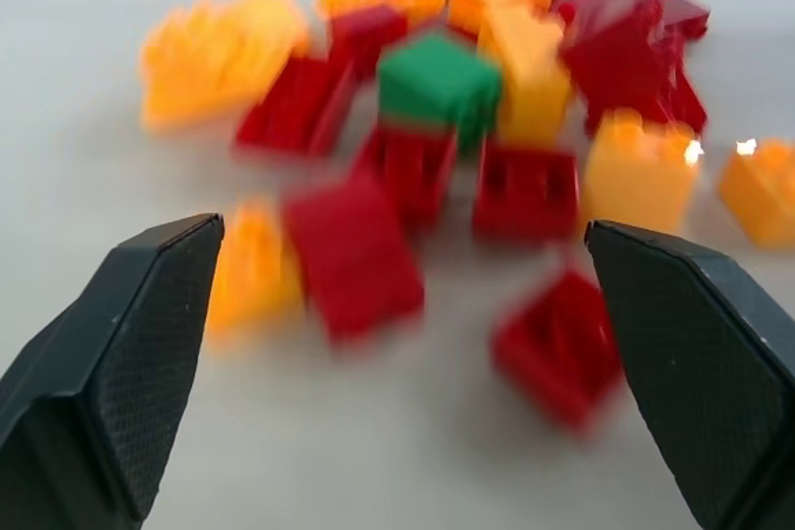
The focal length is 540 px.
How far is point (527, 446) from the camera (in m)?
0.122
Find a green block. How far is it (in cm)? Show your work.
Location: (437, 83)
Edge pixels: (382, 60), (495, 114)
Size in the image = sqrt((495 - 382)^2 + (114 - 60)^2) = 125 px
Physical size: about 4.7 cm
Depth = focal length * physical size / size in the image = 540 * 4.7 / 125 = 20.3 cm
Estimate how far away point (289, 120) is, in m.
0.206
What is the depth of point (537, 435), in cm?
12.4
